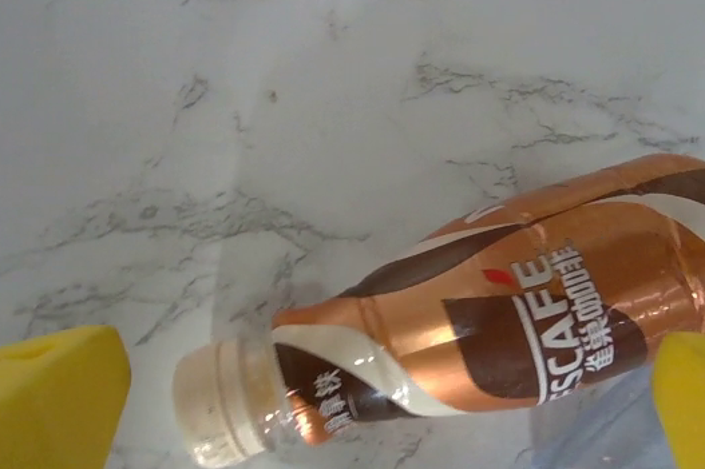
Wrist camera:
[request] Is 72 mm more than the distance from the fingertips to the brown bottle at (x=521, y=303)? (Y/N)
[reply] Y
